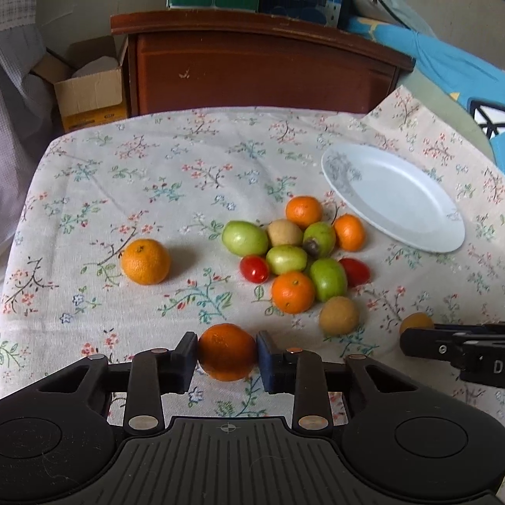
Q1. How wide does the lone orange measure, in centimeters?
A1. 4 cm.

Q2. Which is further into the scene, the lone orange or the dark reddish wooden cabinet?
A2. The dark reddish wooden cabinet.

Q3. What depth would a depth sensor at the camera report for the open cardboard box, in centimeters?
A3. 40 cm.

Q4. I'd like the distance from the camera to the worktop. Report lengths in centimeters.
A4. 30 cm.

